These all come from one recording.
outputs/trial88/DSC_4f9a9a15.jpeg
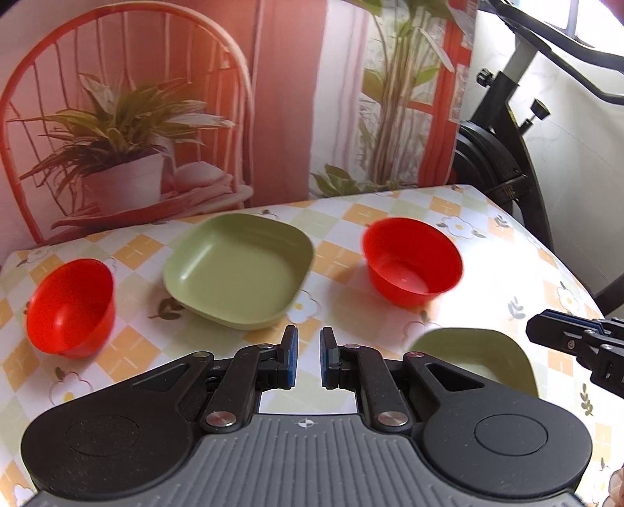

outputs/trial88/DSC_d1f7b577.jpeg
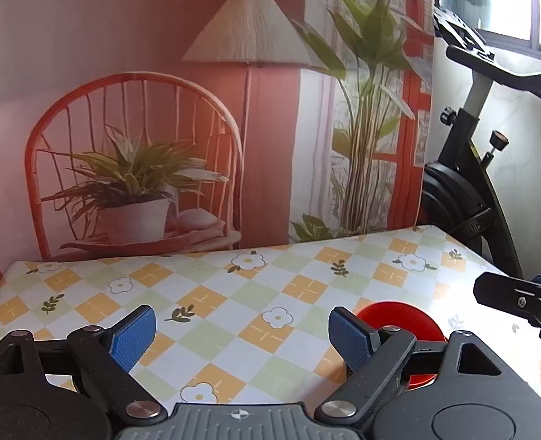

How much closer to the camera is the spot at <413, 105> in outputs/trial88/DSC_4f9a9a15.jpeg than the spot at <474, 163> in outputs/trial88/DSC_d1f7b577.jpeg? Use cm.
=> 26.6
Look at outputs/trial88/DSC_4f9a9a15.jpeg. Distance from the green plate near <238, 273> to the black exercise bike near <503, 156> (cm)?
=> 70.9
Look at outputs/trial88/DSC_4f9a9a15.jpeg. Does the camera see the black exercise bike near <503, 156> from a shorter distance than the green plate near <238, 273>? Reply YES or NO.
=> NO
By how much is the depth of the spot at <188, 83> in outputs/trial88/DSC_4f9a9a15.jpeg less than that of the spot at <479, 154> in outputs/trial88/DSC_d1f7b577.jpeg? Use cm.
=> 49.8
